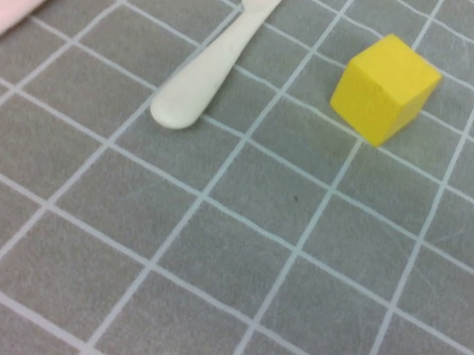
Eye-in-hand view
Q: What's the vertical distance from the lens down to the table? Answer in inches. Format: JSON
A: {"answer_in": 9.2}
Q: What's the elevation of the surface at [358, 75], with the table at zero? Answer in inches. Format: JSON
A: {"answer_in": 1.2}
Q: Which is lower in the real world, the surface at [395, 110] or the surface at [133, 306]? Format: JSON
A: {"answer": "surface at [133, 306]"}
